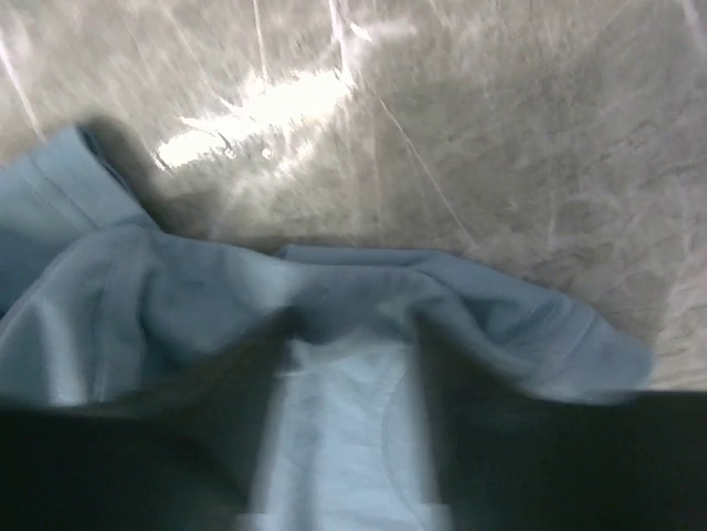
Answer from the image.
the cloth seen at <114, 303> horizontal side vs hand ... left
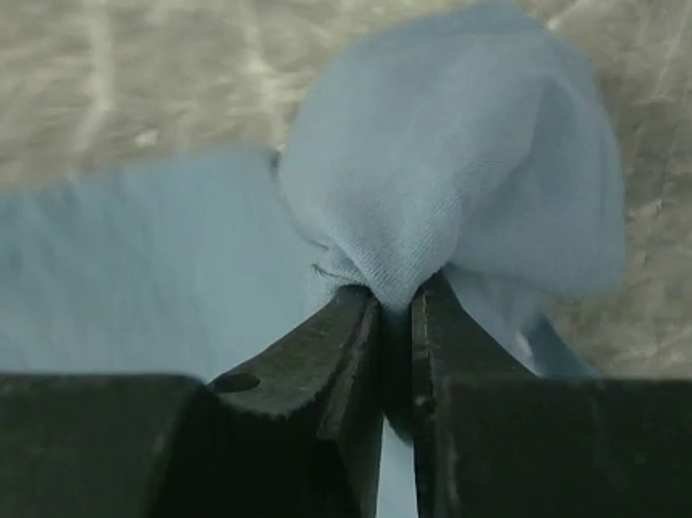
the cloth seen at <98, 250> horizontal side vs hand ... left
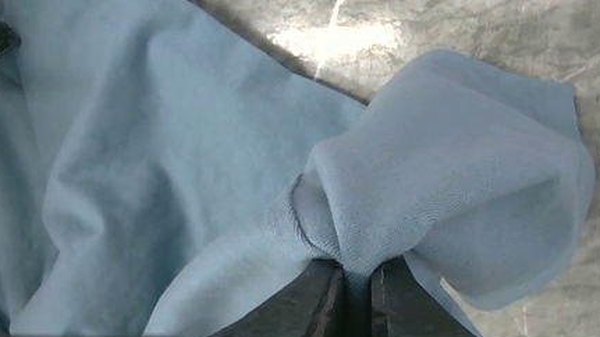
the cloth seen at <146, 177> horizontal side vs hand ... left
